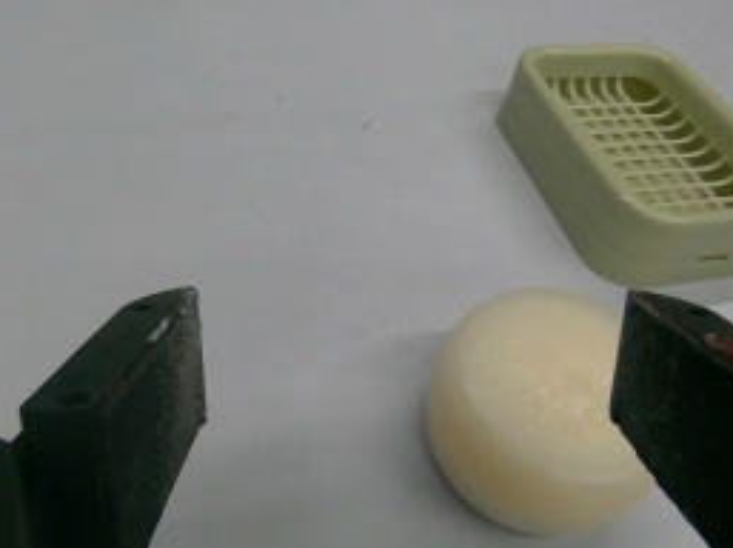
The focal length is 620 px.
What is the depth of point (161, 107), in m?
0.277
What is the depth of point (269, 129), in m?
0.275
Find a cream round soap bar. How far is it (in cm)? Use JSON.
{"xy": [537, 458], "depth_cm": 14.9}
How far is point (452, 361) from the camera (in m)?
0.165
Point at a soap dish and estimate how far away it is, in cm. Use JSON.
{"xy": [628, 115], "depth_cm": 28.5}
